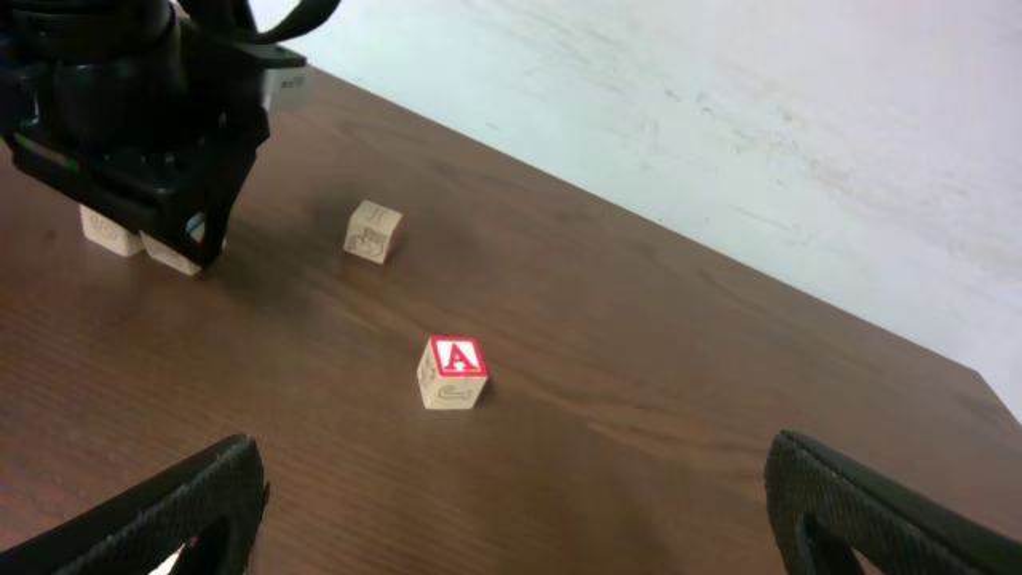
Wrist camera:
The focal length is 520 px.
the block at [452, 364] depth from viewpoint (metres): 0.29
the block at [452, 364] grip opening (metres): 0.04
